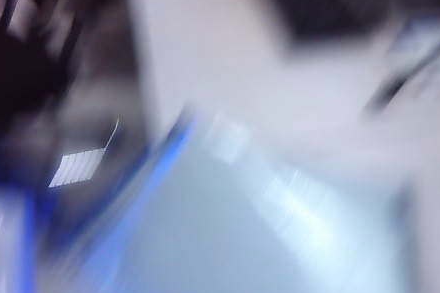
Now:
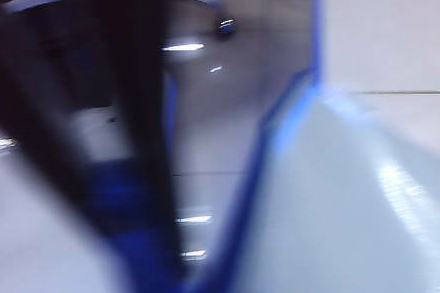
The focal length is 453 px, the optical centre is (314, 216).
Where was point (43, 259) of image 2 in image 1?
out of view
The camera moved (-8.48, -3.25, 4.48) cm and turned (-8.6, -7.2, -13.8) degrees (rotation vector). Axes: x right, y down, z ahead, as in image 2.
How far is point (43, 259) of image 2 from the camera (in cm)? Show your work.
Same point in image 1: out of view, so can't triangulate
Depth ~ 34.8 cm
